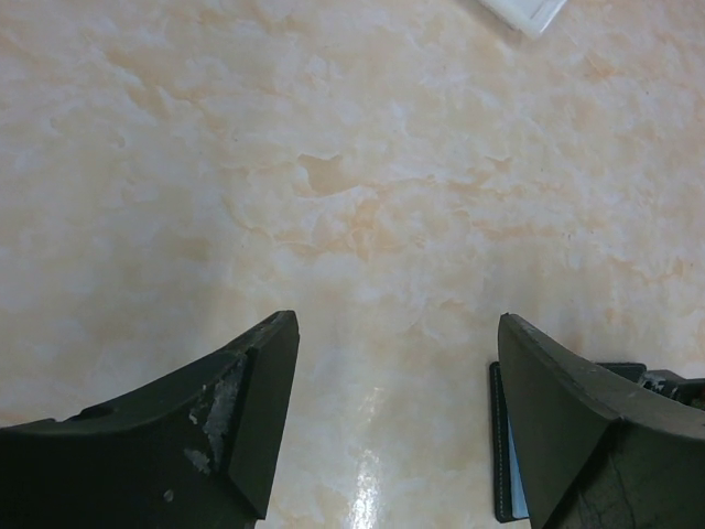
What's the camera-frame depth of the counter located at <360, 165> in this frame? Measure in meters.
0.329 m
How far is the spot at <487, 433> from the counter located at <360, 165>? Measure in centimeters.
20.3 cm
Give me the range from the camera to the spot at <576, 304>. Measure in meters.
0.371 m
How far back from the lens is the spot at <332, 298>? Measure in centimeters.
30.1 cm
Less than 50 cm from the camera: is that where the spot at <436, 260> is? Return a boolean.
true
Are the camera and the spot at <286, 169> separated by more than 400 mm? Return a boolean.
false
